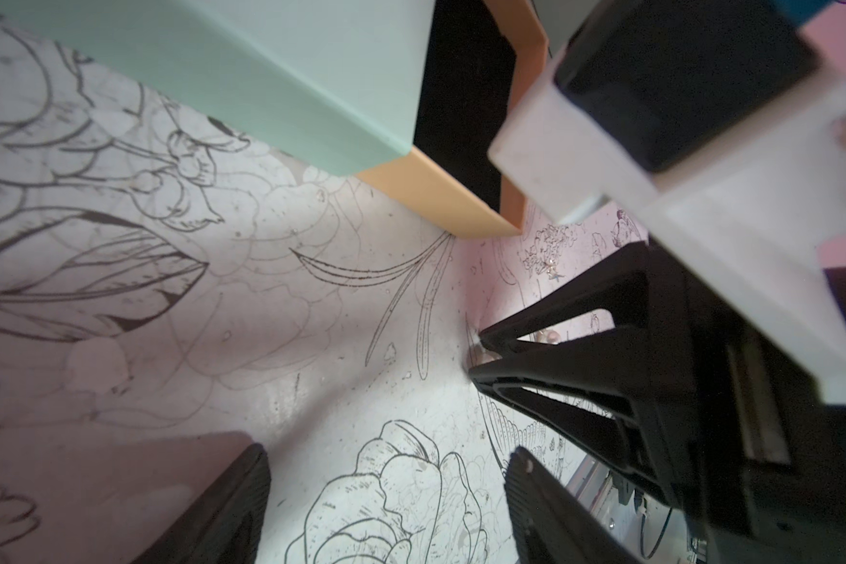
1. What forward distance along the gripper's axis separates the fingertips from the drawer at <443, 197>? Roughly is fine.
In the gripper's forward direction, the gap from the tips to the drawer at <443, 197> measures 0.05 m.
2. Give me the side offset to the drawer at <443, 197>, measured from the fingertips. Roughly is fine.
Lining my fingers up with the drawer at <443, 197> takes a sideways move of 0.02 m right.
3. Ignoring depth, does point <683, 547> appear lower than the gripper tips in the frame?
Yes.
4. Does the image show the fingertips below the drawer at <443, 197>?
Yes.
